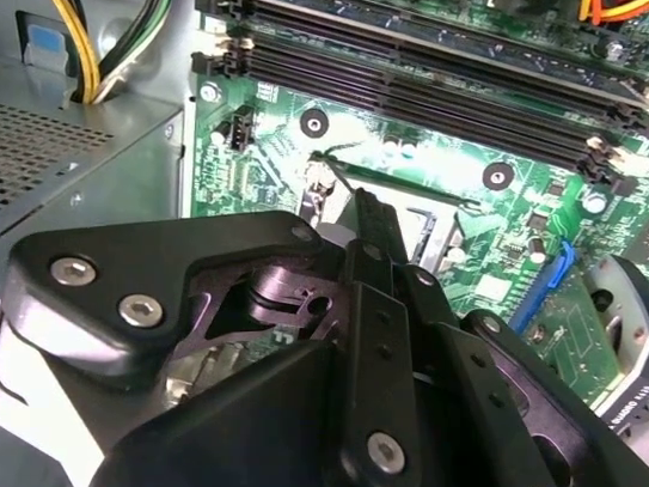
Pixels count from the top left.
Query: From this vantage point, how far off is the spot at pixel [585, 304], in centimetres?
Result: ~16.5 cm
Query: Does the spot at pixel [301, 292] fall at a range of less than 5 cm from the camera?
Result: no
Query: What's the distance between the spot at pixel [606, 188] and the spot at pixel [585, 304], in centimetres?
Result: ~4.6 cm
